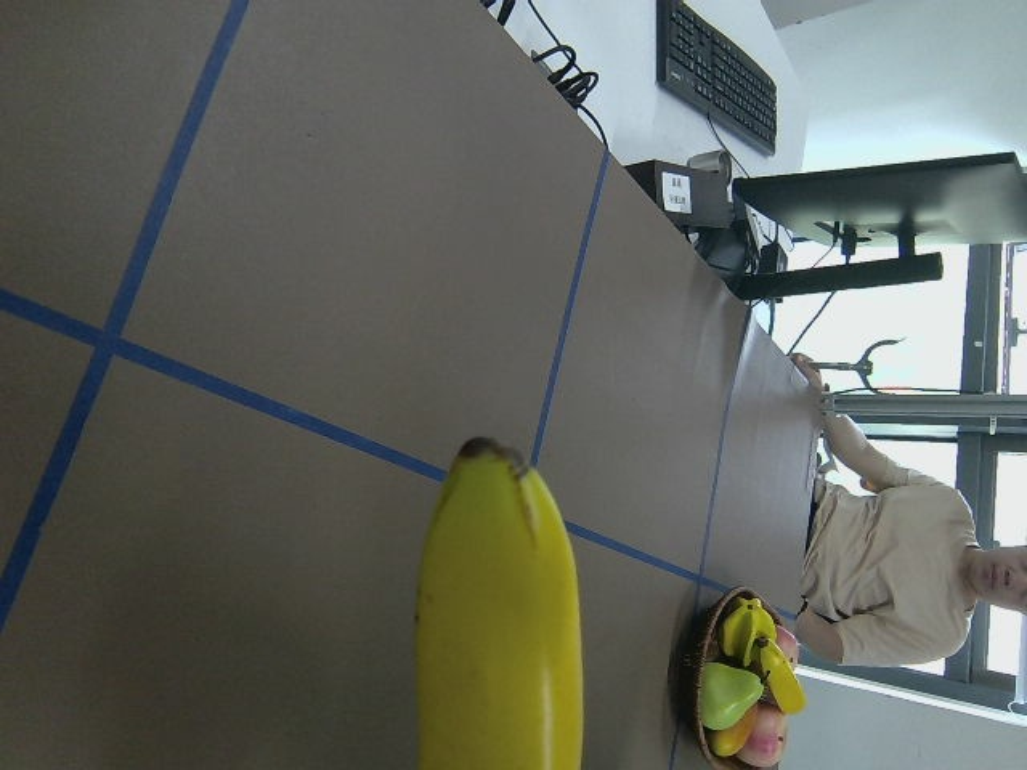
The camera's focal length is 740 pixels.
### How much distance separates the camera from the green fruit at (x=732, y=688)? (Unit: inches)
Somewhere near 35.6 inches.

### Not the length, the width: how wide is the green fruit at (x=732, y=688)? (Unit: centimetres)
About 7.3 centimetres, judging by the image.

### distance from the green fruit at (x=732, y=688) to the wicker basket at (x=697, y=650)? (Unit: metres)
Looks like 0.059 metres.

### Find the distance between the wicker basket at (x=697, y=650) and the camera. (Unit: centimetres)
That's 92.6 centimetres.

